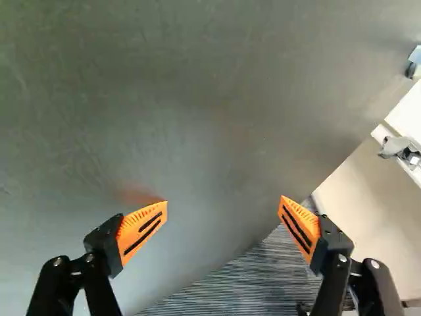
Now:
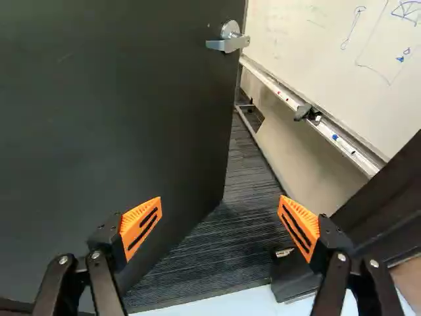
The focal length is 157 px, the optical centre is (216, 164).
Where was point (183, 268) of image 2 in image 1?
[191, 301]
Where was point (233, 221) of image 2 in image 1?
[258, 253]
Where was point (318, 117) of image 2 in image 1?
[415, 159]
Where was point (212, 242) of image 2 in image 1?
[229, 275]
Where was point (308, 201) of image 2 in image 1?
[356, 252]
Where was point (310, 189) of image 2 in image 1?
[362, 238]
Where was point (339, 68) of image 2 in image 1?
out of view
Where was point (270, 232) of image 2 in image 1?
[301, 279]
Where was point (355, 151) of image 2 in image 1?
out of view
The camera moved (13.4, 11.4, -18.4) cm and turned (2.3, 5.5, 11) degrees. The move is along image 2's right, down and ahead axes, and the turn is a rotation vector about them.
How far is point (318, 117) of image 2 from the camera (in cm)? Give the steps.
In image 1: (415, 159)
Lens distortion: too large to triangulate
Depth by eye ≈ 80.3 cm
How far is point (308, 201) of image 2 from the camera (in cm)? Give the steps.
In image 1: (356, 252)
Lens distortion: too large to triangulate
Depth by eye ≈ 110.0 cm
